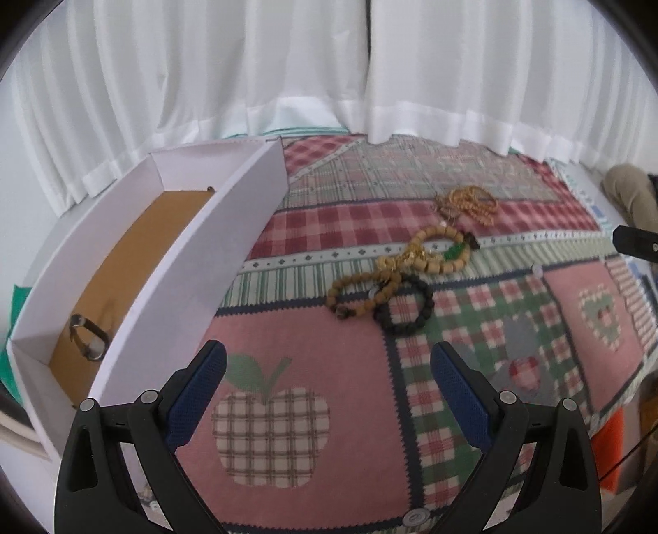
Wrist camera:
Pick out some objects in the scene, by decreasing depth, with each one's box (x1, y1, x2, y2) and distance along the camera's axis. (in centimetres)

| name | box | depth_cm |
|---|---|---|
| brown bead bracelet | [376, 225, 479, 274] | 29.0 |
| brown bead bracelet | [325, 269, 402, 320] | 26.8 |
| black bead bracelet | [373, 274, 434, 336] | 25.6 |
| patchwork tablecloth | [177, 136, 656, 534] | 19.4 |
| white box | [8, 138, 288, 476] | 18.8 |

